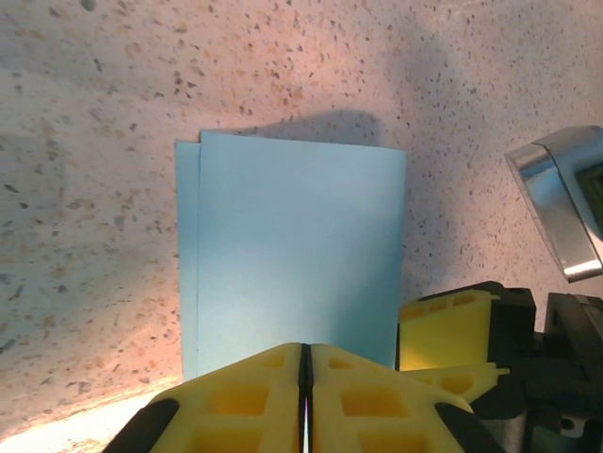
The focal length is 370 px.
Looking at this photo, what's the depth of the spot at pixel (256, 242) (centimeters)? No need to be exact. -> 13
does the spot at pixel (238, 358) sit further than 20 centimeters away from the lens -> no
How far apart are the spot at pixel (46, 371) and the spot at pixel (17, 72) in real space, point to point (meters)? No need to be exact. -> 0.08
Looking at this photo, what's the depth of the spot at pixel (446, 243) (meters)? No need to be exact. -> 0.22
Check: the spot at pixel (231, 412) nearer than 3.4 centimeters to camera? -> no
